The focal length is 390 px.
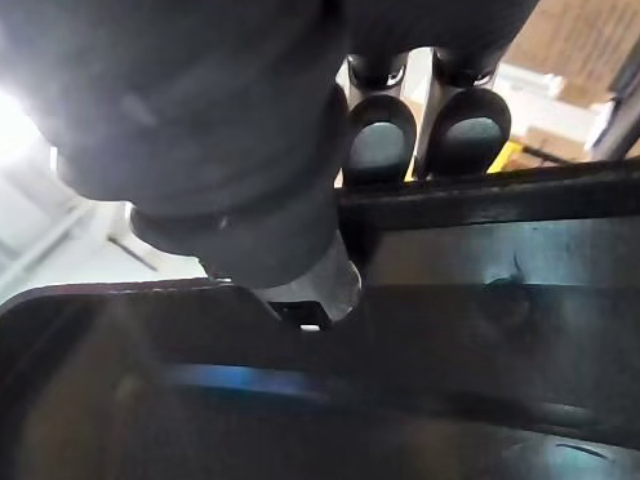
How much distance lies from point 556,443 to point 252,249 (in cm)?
10.0

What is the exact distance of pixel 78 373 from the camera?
0.596 ft

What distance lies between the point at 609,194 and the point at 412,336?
6.8 centimetres

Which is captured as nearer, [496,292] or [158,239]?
[158,239]

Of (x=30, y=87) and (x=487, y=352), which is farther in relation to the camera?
(x=487, y=352)

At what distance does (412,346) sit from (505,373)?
2.7 centimetres

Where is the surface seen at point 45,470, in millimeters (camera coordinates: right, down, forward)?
(-123, 103, 167)

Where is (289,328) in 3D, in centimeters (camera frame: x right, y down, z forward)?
(-1.1, 3.1, 13.5)

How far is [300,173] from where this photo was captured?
6.3cm

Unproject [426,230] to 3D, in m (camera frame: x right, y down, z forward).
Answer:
(0.034, -0.003, 0.126)

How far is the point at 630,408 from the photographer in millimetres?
106

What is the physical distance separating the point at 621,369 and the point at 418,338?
0.053 meters

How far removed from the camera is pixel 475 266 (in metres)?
0.124

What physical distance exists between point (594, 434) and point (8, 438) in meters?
0.236

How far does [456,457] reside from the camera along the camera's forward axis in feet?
0.374

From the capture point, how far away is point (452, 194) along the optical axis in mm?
116

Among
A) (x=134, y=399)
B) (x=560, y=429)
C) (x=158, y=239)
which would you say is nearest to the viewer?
(x=158, y=239)

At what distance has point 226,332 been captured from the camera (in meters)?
0.148

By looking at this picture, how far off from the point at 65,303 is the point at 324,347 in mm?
136

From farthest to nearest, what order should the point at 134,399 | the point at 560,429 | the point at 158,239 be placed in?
the point at 134,399, the point at 560,429, the point at 158,239

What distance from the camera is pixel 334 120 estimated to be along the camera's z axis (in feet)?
0.210

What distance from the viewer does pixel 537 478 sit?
0.352 ft

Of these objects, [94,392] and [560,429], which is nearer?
[560,429]
